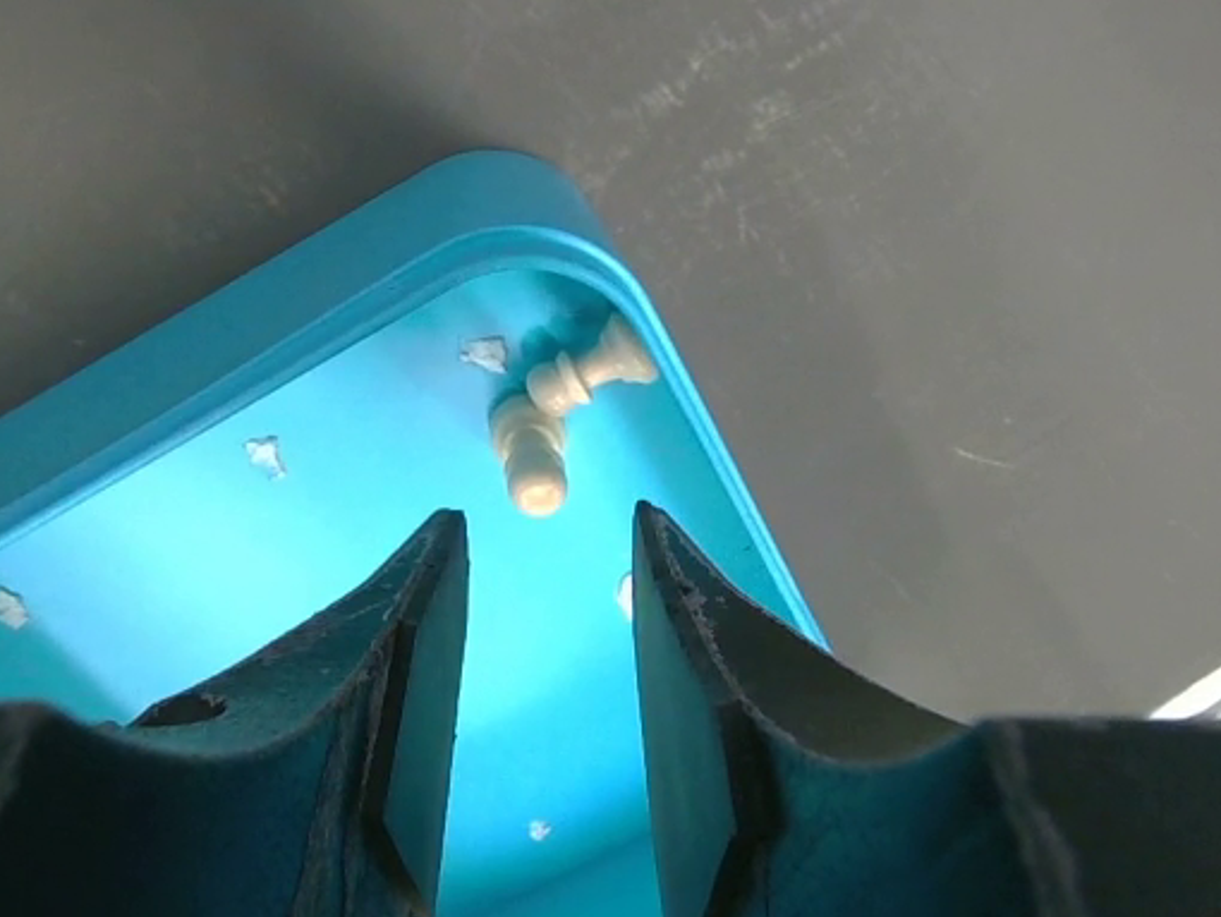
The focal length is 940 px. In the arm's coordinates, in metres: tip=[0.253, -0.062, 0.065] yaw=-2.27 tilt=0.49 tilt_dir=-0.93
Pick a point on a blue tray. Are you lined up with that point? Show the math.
Blue tray: at (99, 551)
Going straight down, the gripper lands at: (528, 420)
Error right in the picture ≈ -0.090 m
Error up in the picture ≈ -0.031 m
Picture right, in the arm's axes = (cos(yaw), sin(yaw)) = (cos(-2.27), sin(-2.27)) = (-0.644, -0.765)
Picture up, in the arm's axes = (-sin(yaw), cos(yaw)) = (0.765, -0.644)
Move = error right · picture right + error up · picture up = -0.090 · (-0.644, -0.765) + (-0.031) · (0.765, -0.644) = (0.034, 0.089) m
Target = tip + move = (0.253, -0.062) + (0.034, 0.089) = (0.287, 0.027) m
Length of the move = √(0.034² + 0.089²) = 0.095 m
Lined up (within 0.02 m)? 0.095 ≥ 0.02, so no
